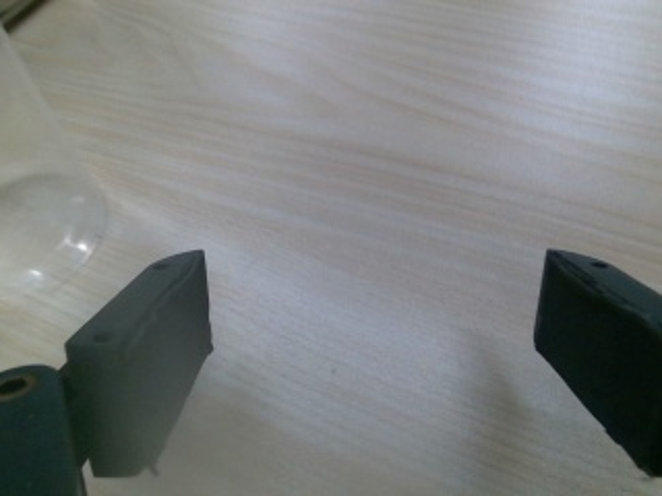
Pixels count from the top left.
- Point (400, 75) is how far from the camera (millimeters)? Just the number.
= 178
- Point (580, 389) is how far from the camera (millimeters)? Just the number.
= 83
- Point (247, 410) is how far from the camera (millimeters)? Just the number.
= 118
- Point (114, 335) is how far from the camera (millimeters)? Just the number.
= 65
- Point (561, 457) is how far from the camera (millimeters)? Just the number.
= 111
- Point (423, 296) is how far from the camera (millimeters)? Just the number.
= 132
